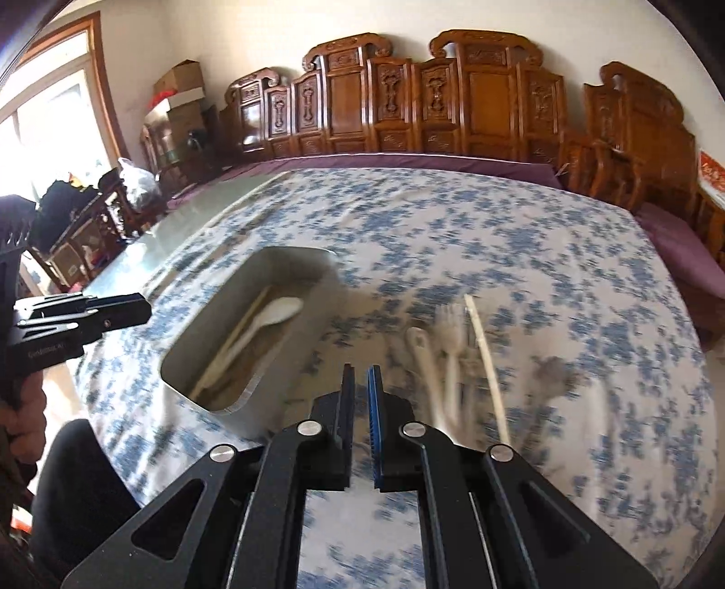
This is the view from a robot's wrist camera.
Operator: depth from camera for point (402, 438)
Use centimetres. A rough figure will do.
Robot: 8 centimeters
Operator: Point (402, 438) to point (325, 506), how far in centimetres? A rough figure will do.
Robot: 15 centimeters
Operator: Depth ordering question: point (498, 162) in front of point (325, 506) relative to the camera?
Robot: No
Operator: Can you tell me whether point (253, 121) or point (549, 292) is closer to the camera?
Robot: Point (549, 292)
Operator: For this image, determine the depth of point (200, 152). Use centimetres. A rough figure will do.
Robot: 151 centimeters
Operator: distance camera point (442, 227)
Use centimetres. A rough figure will do.
Robot: 42 centimeters
Operator: distance point (253, 121) and point (549, 292)
Use centimetres. A rough figure will do.
Robot: 189 centimeters
Operator: Judging from the image, how far is point (498, 162) from point (442, 227) in centimetres? A rough figure will do.
Robot: 84 centimeters
